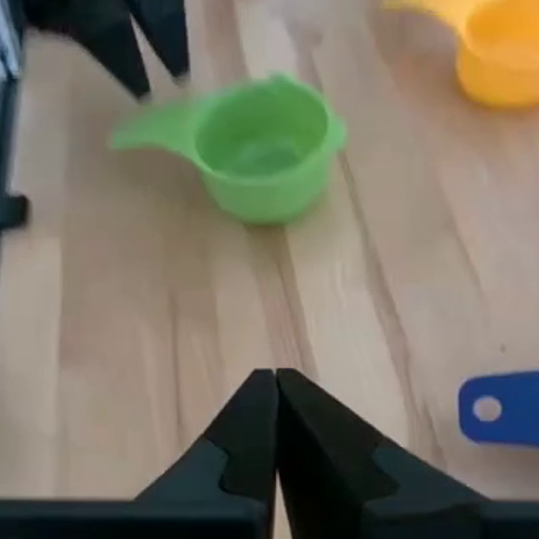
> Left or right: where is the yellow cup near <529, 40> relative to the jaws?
right
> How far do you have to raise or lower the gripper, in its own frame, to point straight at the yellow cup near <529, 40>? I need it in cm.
8.8cm up
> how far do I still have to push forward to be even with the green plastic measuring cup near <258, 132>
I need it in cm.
23.8cm
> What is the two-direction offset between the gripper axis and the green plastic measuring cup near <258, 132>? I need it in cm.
1.1cm to the right, then 3.7cm up
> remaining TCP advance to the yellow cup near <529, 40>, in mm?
245mm
